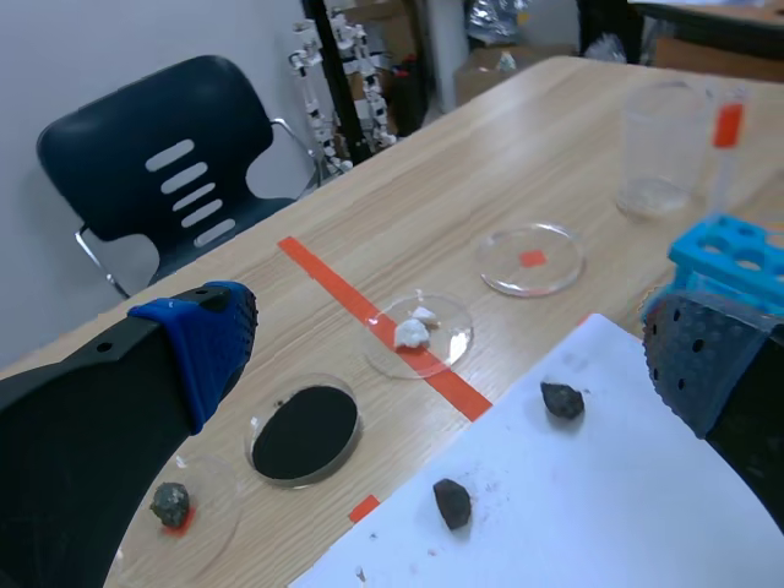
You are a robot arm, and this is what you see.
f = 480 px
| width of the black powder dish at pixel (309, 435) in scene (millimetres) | 82 |
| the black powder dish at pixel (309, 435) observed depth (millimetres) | 347 |
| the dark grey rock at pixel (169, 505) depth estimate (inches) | 12.3 |
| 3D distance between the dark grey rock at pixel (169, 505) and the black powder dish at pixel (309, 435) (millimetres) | 100 |
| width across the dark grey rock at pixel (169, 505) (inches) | 0.9 |
